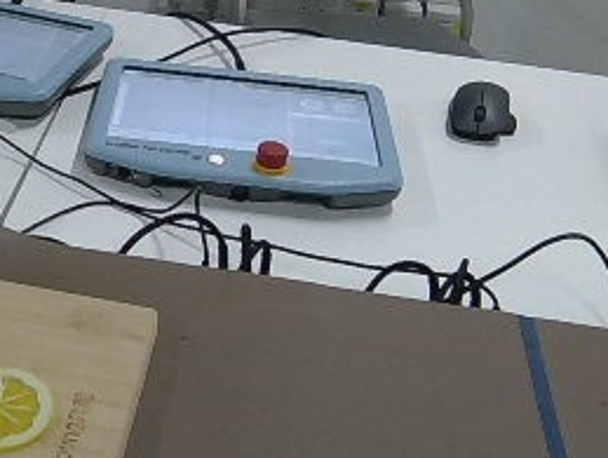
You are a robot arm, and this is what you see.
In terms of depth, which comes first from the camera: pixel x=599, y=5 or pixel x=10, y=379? pixel x=10, y=379
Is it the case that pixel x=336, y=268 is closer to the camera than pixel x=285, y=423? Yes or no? no
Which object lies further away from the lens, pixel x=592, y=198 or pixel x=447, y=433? pixel x=592, y=198
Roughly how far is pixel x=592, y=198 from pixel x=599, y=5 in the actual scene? approx. 165.6 centimetres
